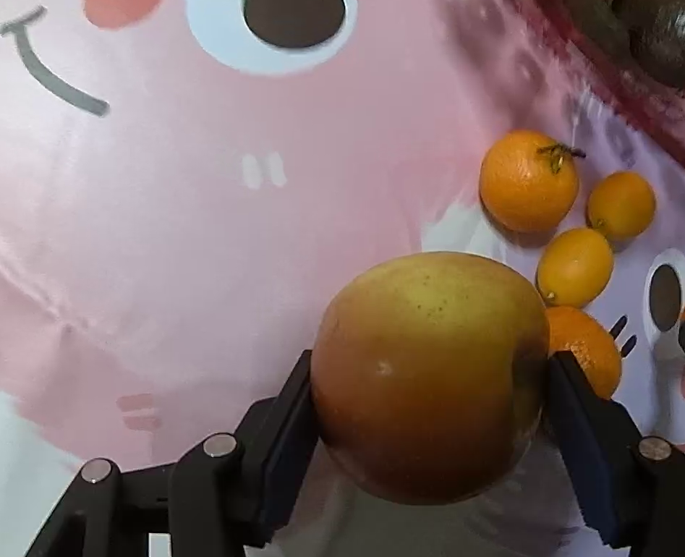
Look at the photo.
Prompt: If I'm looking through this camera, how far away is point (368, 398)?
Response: 9.2 cm.

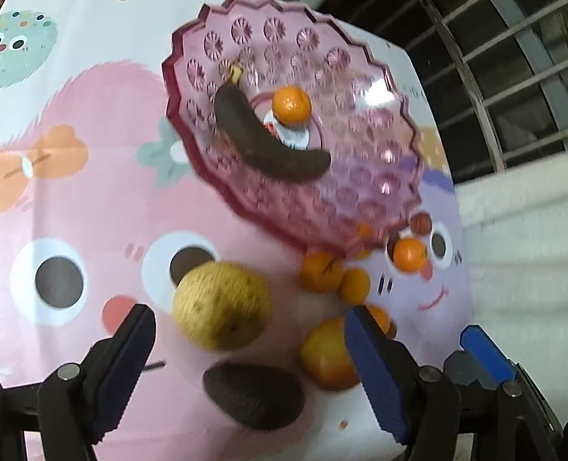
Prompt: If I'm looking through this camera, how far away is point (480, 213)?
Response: 43.6 cm.

